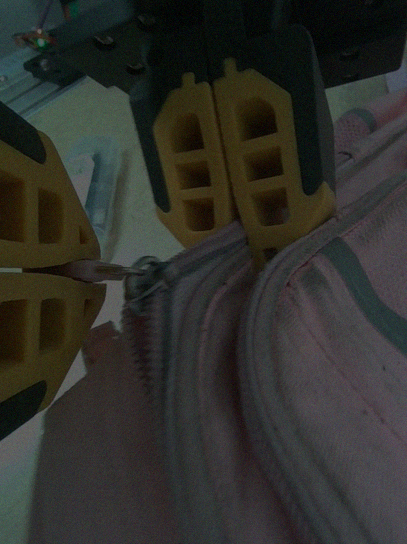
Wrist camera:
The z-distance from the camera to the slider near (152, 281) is 0.08 meters.
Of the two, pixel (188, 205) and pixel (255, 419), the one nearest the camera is pixel (255, 419).
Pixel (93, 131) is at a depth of 0.33 meters.
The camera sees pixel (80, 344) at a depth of 0.08 meters.
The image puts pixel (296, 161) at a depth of 0.08 meters.
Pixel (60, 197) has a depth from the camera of 0.07 meters.
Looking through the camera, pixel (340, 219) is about 0.09 meters away.
